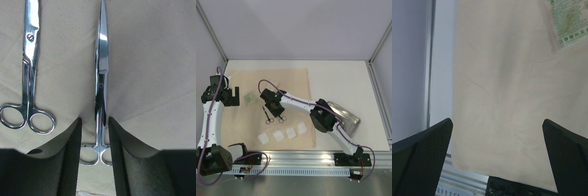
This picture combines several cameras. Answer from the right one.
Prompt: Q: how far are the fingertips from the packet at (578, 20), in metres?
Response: 0.195 metres

